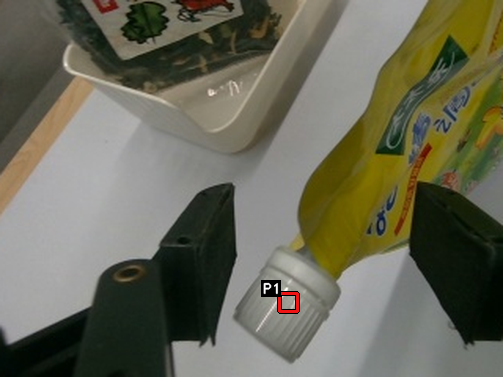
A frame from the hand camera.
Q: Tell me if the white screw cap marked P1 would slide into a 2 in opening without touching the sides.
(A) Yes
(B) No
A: A
